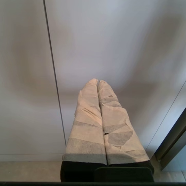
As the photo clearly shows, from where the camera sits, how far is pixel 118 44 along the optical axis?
48.5cm

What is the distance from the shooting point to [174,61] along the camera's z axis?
0.55m

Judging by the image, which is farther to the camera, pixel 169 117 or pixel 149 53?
pixel 169 117

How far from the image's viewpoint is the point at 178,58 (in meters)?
0.54

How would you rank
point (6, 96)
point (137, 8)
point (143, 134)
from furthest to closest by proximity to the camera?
point (143, 134) → point (6, 96) → point (137, 8)

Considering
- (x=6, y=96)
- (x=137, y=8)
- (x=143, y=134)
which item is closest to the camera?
(x=137, y=8)

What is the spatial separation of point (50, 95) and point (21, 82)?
0.11 meters

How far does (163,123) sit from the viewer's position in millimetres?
802

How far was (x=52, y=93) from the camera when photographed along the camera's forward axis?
0.60 metres

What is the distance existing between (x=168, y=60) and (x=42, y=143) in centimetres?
69.4

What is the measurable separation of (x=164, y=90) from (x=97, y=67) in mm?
281

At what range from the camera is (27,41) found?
446 millimetres

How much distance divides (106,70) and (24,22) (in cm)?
27.4

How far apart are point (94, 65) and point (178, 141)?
24.04 inches

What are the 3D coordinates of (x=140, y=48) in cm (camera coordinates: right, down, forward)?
(13.7, -12.9, 50.1)

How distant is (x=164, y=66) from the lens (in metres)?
0.56

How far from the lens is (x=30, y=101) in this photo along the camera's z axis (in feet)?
2.02

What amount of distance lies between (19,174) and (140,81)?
0.87 m

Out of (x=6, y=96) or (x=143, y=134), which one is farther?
(x=143, y=134)

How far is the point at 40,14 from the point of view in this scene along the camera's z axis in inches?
15.83

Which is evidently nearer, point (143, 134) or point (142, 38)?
point (142, 38)

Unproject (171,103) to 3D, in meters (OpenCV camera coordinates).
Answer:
(0.312, 0.041, 0.698)

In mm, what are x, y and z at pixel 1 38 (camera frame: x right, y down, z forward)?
(-243, -145, 431)
